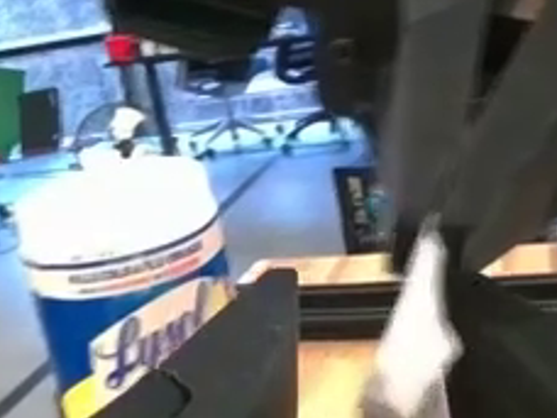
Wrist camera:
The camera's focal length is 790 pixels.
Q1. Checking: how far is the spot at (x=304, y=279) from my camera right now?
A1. roughly 30.8 inches

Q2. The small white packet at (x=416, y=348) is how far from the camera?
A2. roughly 3.5 inches

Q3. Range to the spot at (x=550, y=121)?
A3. roughly 4.1 inches

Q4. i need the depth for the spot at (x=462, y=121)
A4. roughly 4.0 inches

